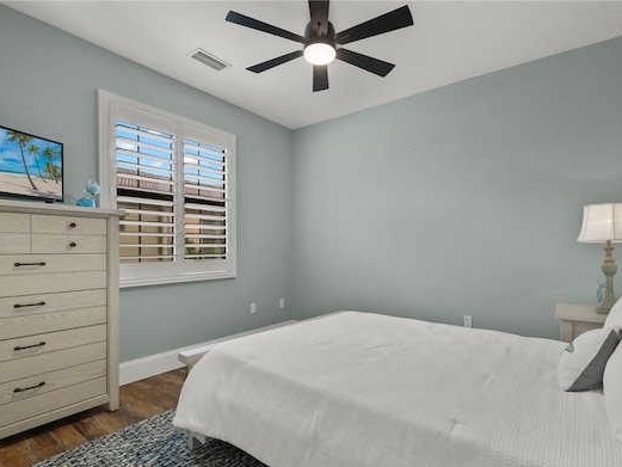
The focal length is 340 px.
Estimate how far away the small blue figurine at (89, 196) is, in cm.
242.0
